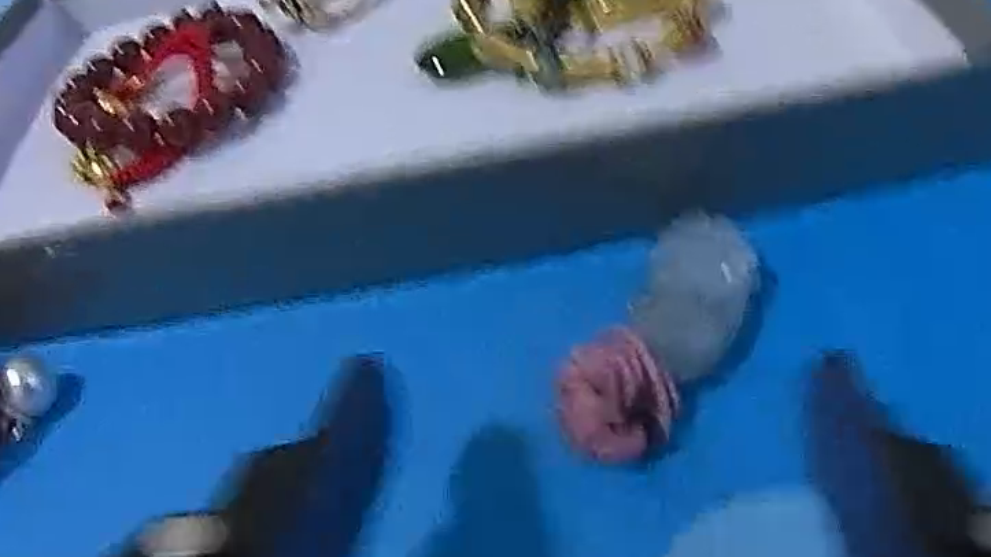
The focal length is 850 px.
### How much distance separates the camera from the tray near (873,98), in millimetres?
Its depth is about 164 millimetres.

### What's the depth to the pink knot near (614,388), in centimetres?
The depth is 13.2 centimetres.

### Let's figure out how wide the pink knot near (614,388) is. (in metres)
Something like 0.020 metres.

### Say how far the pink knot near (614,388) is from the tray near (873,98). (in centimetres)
The distance is about 7.9 centimetres.

